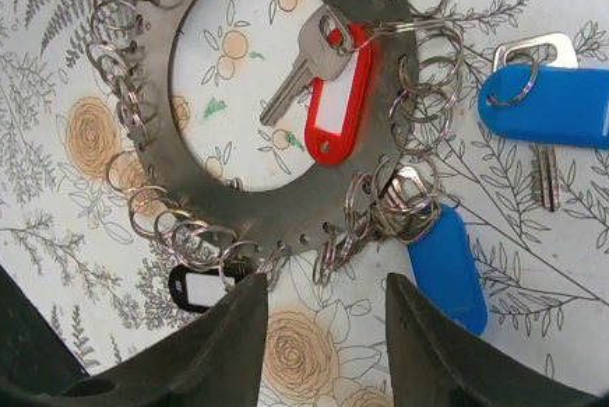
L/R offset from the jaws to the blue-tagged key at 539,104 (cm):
right by 6.3
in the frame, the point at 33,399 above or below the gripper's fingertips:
below
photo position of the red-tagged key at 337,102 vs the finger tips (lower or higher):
higher
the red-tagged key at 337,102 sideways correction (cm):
right by 0.4
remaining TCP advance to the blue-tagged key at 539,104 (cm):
4.7
